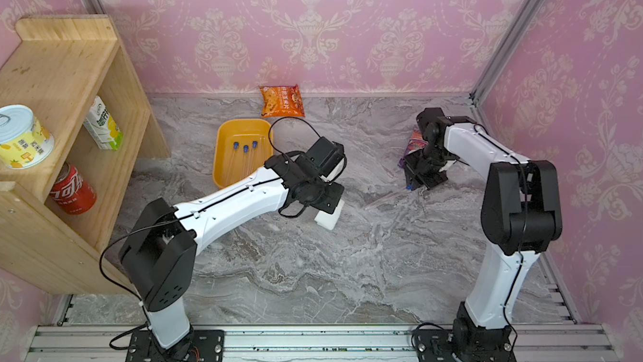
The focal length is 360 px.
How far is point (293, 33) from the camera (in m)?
1.07
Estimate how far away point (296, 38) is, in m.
1.08
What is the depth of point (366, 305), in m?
0.81
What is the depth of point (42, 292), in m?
0.81
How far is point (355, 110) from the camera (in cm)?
118.9
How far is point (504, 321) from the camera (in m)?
0.63
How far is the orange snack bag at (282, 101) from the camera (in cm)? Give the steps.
True size ≈ 13.9 cm
Edge pixels: (261, 102), (302, 100)
Apparent size = √((302 - 261)² + (102 - 100)²) = 41 px
Distance = focal length · true size / apparent size = 360 · 13.9 / 41 = 122.0 cm
